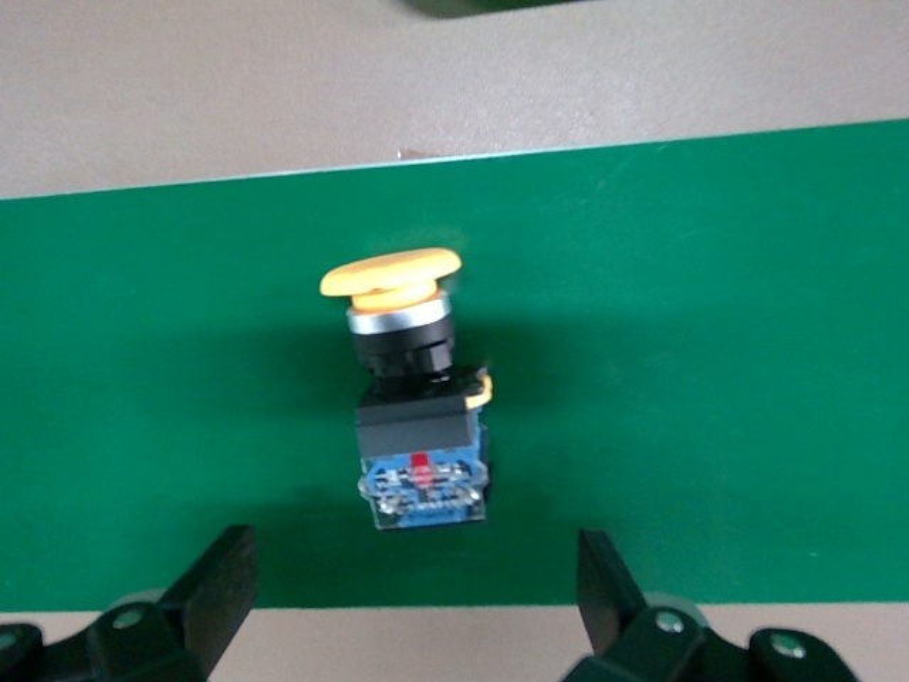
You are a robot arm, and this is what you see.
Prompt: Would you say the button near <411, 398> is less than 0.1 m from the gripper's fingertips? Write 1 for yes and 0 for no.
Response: 1

